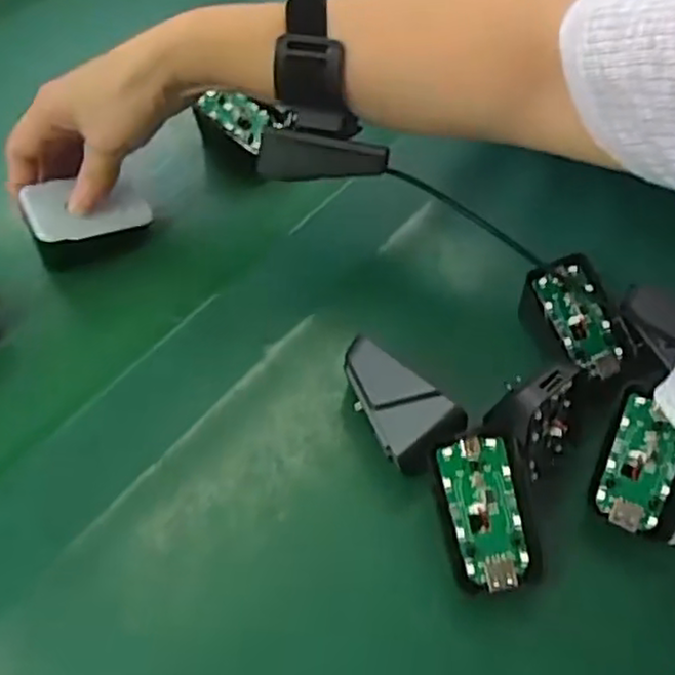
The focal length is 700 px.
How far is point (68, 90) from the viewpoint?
35.9cm

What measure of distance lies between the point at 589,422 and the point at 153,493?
0.727ft

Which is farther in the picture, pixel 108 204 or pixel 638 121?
pixel 108 204

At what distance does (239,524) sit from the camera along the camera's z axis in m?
0.359

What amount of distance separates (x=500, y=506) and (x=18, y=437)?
23.7 cm

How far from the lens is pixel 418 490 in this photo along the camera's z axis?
364mm

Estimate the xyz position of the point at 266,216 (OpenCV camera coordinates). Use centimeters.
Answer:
(-4.7, -8.1, 46.2)

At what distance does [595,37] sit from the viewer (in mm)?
283

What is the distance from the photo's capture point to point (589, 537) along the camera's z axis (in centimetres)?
35.1

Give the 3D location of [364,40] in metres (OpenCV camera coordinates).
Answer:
(0.013, -0.145, 0.326)

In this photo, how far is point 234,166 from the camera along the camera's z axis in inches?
18.60

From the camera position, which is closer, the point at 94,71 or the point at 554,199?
the point at 94,71

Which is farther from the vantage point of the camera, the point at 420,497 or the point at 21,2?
the point at 21,2

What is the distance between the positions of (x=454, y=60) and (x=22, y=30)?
423 millimetres

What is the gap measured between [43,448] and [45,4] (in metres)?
0.406

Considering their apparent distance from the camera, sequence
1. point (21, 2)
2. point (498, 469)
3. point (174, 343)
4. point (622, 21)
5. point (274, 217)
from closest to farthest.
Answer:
point (622, 21) → point (498, 469) → point (174, 343) → point (274, 217) → point (21, 2)

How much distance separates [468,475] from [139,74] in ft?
0.842

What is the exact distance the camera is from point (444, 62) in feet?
1.058

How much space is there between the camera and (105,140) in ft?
1.202

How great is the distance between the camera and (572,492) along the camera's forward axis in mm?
357

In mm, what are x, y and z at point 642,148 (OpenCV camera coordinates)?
(131, -81, 289)

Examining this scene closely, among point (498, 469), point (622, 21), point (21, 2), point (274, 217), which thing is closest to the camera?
point (622, 21)

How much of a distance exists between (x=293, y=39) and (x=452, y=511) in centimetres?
23.6
